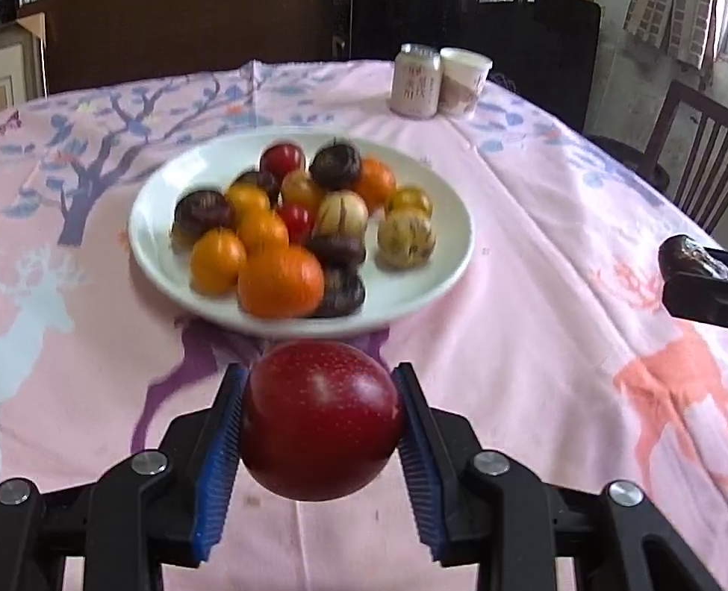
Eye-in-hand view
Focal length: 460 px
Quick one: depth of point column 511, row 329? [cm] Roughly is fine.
31 cm.
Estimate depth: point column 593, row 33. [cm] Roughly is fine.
Maybe 134 cm.
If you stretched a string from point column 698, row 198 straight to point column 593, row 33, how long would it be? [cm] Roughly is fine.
roughly 92 cm
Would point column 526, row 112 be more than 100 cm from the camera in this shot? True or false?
false
